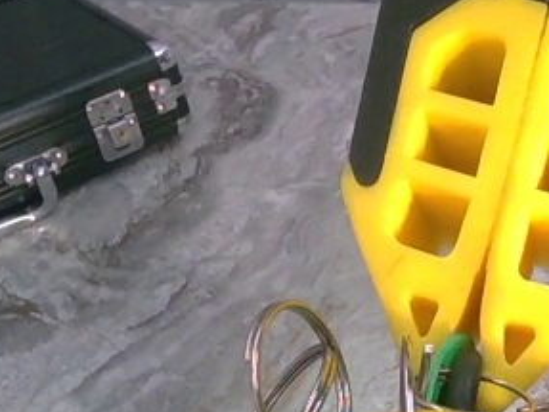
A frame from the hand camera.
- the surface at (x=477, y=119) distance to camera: 4.3 inches.
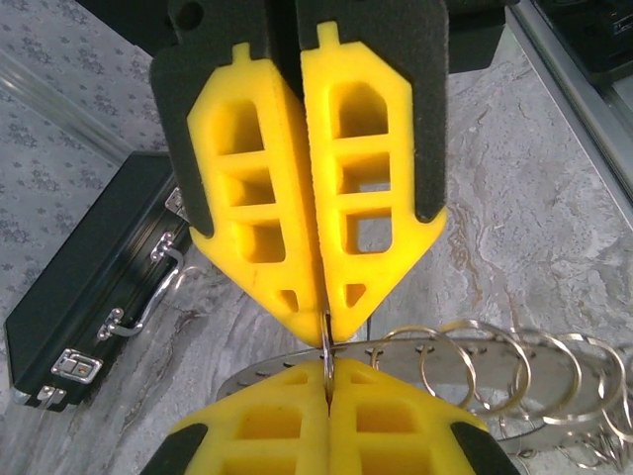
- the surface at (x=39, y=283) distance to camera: 19.6 inches.
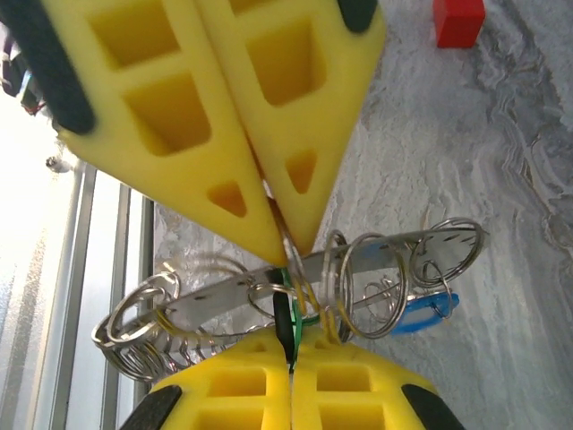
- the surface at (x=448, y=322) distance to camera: 7.8 inches.
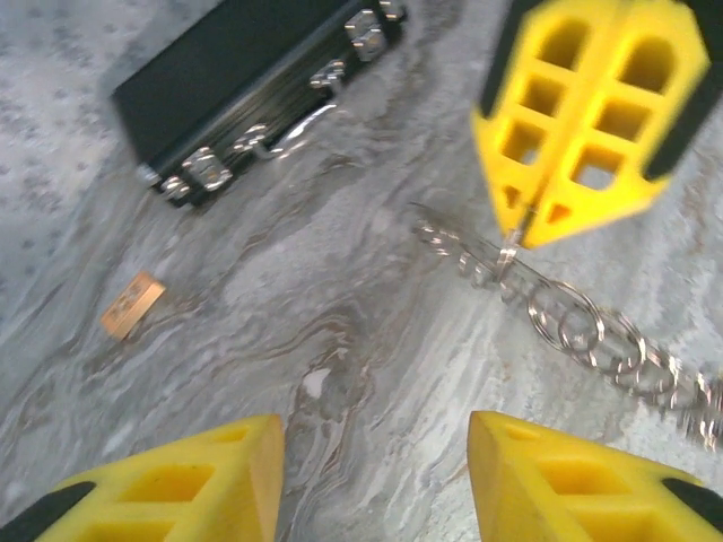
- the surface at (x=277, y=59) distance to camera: 15.6 inches.
